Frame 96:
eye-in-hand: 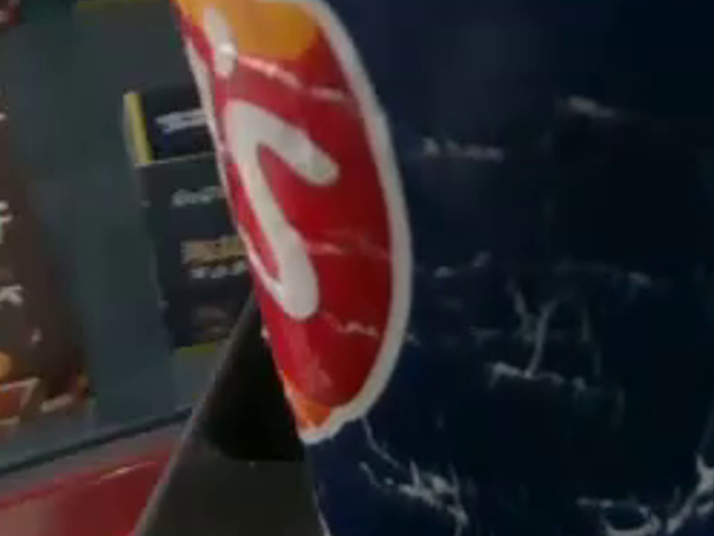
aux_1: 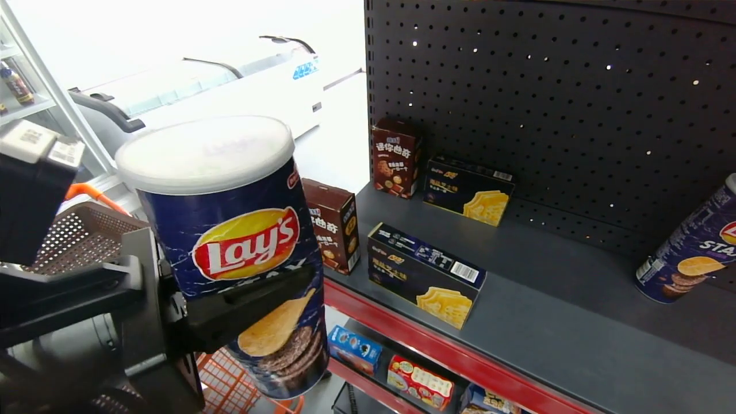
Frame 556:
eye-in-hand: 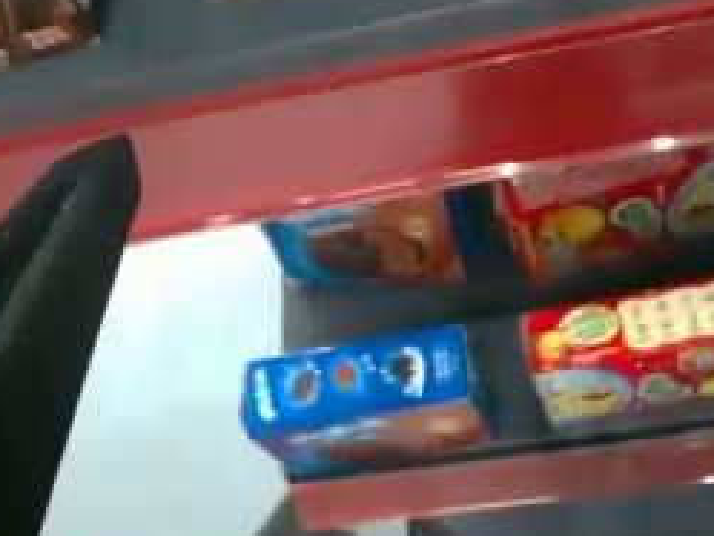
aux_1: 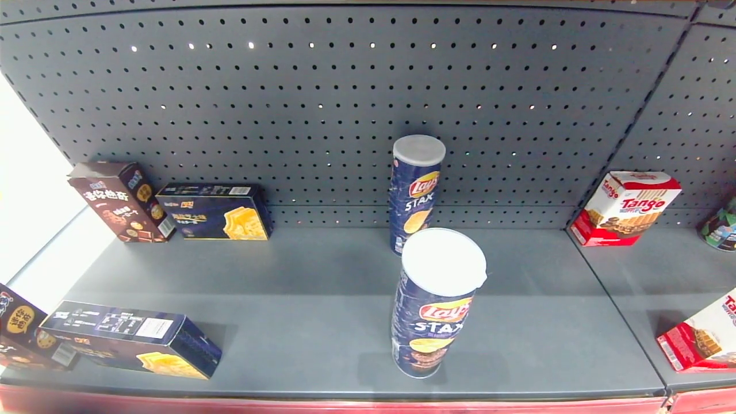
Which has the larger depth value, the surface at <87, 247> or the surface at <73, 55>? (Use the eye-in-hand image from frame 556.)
the surface at <73, 55>
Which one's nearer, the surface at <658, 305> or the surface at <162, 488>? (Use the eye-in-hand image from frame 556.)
the surface at <658, 305>
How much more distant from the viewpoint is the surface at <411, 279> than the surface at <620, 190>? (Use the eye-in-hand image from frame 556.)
~88 mm
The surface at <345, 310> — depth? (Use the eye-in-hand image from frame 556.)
~632 mm
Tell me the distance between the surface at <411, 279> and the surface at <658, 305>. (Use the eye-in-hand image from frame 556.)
~172 mm
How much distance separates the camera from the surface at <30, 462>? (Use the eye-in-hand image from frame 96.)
~358 mm
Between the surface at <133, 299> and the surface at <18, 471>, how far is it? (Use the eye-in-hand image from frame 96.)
~82 mm
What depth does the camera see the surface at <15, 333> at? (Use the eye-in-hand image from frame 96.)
~323 mm
